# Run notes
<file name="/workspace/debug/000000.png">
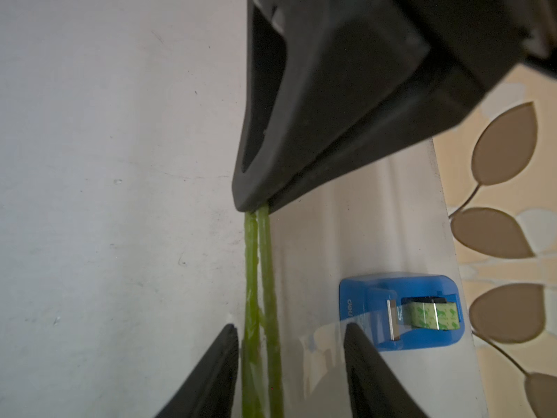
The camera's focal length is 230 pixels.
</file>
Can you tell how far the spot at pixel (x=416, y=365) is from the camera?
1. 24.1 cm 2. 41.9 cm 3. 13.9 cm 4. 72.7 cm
1

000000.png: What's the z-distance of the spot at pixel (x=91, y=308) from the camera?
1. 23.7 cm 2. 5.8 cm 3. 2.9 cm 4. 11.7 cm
4

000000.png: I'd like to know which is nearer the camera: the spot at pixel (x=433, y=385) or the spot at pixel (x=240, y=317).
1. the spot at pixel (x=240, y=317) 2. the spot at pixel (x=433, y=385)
1

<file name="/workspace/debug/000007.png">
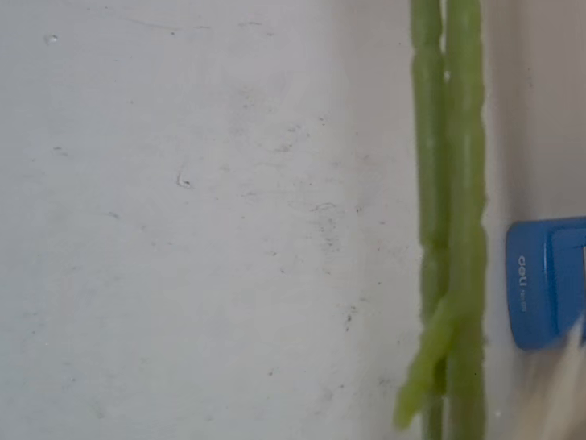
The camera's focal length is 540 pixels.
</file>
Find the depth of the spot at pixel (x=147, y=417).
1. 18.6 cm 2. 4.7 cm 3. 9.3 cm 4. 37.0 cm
1

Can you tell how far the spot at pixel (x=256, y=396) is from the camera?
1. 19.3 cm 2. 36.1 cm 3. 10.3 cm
1

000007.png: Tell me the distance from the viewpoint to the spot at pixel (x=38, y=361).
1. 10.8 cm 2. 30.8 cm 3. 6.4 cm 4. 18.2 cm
4

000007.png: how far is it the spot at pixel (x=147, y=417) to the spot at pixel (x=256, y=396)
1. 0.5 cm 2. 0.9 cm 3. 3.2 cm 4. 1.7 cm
3

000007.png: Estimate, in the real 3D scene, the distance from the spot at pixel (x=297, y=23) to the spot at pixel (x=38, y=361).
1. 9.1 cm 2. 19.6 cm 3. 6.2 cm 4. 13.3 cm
4

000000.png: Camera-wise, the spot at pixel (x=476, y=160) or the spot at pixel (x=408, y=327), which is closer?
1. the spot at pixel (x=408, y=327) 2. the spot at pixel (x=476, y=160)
1

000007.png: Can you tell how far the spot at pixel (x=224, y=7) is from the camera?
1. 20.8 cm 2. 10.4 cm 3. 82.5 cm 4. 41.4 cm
1

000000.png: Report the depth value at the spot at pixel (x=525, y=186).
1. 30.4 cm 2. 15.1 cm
1

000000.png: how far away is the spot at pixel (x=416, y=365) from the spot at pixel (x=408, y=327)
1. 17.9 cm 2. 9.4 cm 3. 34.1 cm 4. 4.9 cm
2

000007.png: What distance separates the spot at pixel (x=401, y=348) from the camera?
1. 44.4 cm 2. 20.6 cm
2

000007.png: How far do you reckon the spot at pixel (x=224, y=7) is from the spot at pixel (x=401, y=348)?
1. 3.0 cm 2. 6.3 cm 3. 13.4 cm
3

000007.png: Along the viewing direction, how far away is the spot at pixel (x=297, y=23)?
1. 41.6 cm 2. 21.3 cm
2

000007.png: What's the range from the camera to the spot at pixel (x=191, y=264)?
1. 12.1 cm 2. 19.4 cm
2

